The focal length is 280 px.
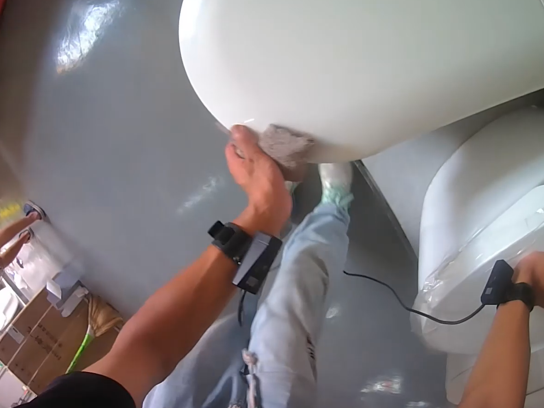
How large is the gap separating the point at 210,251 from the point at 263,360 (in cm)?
23.8

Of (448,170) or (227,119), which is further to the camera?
(448,170)

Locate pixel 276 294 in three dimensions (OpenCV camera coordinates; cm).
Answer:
(0.8, 17.1, 51.5)

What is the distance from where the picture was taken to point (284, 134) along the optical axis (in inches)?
14.11

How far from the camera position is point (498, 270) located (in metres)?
0.314

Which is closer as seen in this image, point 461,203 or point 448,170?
point 461,203

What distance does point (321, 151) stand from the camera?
376 millimetres

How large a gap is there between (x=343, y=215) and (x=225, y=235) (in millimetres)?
571

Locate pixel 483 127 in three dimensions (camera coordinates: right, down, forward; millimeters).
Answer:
(606, -243, 631)

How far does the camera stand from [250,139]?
385mm

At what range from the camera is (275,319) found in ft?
1.571

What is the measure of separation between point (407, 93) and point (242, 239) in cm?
28.2

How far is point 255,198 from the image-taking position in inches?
14.78

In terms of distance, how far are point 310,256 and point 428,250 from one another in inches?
11.10

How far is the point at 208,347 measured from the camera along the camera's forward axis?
0.475m

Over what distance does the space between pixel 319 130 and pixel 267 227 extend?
5.72 inches

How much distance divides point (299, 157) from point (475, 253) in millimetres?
358

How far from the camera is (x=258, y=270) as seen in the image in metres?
0.311

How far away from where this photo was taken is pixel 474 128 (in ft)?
2.041

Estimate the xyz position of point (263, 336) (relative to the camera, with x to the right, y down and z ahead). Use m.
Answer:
(-0.014, 0.236, 0.468)

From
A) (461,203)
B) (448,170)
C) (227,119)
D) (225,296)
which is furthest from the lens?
(448,170)

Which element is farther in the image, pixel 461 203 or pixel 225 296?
pixel 461 203

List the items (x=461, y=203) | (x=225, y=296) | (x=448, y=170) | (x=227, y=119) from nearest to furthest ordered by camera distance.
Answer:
(x=225, y=296) < (x=227, y=119) < (x=461, y=203) < (x=448, y=170)
